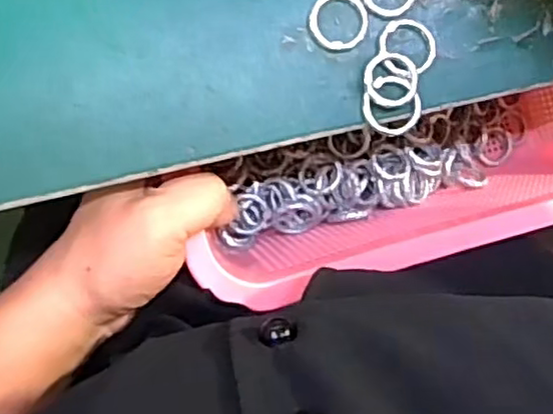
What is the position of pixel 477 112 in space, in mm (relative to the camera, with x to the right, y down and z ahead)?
(124, -59, 394)

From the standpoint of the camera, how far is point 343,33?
0.867 feet

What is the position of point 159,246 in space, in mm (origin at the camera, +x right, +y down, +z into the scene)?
(-46, 14, 270)

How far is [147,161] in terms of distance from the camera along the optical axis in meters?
0.262

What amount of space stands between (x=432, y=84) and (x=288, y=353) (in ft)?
0.434

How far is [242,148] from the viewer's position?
26.5 centimetres

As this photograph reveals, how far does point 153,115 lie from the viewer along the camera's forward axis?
262 mm

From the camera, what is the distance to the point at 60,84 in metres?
0.260

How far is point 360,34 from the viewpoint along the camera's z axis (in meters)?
0.264

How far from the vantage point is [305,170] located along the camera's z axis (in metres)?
0.357

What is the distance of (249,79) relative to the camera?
0.866ft

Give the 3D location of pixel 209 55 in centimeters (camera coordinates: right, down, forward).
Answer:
(-2.7, -6.3, 26.3)

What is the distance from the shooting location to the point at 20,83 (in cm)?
25.8

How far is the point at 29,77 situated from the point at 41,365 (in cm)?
11.5

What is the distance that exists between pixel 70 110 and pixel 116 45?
0.104 feet
